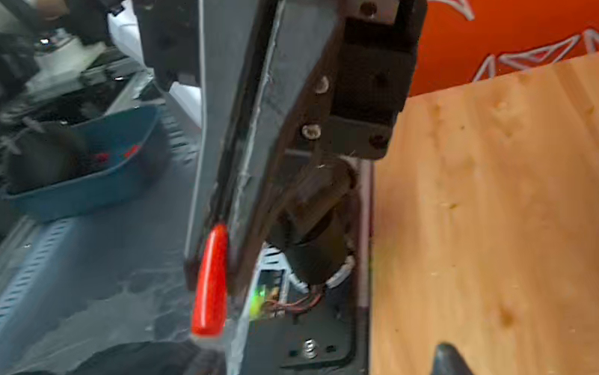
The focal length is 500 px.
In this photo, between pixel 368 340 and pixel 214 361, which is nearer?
pixel 214 361

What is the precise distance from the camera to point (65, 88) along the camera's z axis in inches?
51.10

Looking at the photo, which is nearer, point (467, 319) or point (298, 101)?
point (298, 101)

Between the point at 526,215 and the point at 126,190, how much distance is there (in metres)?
0.549

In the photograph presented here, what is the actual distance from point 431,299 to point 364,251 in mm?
92

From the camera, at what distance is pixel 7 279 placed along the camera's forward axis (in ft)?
2.469

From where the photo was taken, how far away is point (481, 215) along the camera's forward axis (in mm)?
516

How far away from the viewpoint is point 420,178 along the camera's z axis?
0.587 meters

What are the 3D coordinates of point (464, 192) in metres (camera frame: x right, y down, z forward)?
(0.181, 0.002, 0.547)

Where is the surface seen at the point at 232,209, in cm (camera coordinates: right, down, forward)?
(-1.7, 0.4, 13.1)

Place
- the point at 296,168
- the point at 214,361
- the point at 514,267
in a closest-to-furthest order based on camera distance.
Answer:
1. the point at 214,361
2. the point at 296,168
3. the point at 514,267

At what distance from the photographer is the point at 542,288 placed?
437 millimetres

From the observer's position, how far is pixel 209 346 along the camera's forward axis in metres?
0.532

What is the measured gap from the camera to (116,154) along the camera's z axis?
2.929 ft

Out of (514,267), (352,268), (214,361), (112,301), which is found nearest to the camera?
(214,361)

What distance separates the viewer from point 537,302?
1.413 feet

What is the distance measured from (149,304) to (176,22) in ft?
1.586

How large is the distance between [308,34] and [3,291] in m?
0.732

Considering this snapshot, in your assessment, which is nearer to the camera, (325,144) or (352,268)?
(325,144)

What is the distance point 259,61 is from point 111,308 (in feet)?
1.789

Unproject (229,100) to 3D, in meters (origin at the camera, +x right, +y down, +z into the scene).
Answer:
(-0.019, -0.023, 0.139)

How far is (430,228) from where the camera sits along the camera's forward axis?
529 mm
